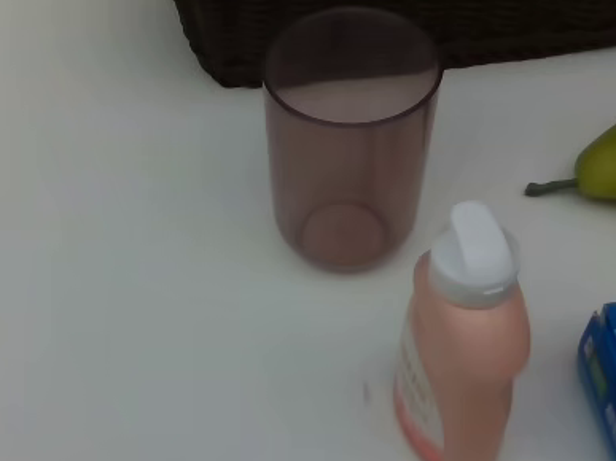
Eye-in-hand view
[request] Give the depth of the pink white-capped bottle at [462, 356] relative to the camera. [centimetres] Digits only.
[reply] 25.5
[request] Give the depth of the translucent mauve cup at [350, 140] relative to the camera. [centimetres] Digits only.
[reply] 29.6
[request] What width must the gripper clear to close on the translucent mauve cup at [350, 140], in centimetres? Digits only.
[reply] 5.1
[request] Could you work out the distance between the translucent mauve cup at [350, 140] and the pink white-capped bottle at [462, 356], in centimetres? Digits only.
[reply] 8.0
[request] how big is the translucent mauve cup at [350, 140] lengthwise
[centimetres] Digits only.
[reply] 9.2
